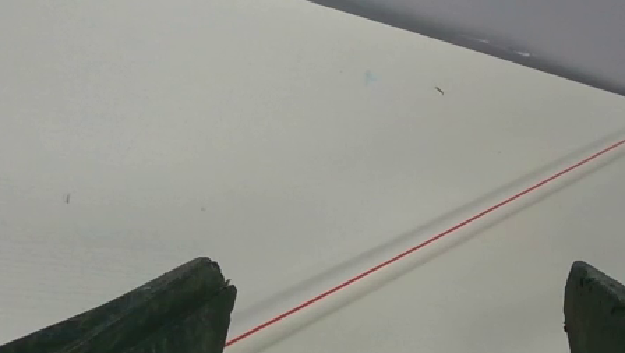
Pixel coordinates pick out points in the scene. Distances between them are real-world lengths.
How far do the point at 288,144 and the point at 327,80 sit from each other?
0.09 meters

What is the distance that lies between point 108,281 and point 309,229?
0.509 feet

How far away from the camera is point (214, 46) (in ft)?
1.81

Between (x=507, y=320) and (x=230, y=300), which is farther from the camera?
(x=507, y=320)

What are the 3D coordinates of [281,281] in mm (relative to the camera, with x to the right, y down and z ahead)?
(-23, 81, 474)

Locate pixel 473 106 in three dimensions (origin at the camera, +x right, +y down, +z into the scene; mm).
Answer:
(177, -77, 649)

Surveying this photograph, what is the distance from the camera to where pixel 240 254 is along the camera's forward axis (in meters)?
0.47

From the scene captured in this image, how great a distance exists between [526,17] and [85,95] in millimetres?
465

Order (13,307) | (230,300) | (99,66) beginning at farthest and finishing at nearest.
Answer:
(99,66) → (13,307) → (230,300)

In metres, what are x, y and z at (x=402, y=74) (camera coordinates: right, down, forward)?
(0.095, -0.106, 0.628)

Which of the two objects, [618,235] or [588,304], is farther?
[618,235]

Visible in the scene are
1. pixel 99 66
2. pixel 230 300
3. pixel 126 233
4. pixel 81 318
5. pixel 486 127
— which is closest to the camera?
pixel 81 318

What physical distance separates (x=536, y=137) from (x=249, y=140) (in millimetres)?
341

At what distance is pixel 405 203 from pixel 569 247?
0.20 metres

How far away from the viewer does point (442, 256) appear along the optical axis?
1.779ft

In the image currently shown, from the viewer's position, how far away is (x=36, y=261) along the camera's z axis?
1.378 feet

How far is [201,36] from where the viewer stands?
55.1 cm

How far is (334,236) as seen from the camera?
51.0cm

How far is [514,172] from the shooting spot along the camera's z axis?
2.060ft

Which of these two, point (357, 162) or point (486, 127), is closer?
point (357, 162)

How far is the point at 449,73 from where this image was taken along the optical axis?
2.157ft

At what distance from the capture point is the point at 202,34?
554 millimetres

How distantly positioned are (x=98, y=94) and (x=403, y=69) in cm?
29.5
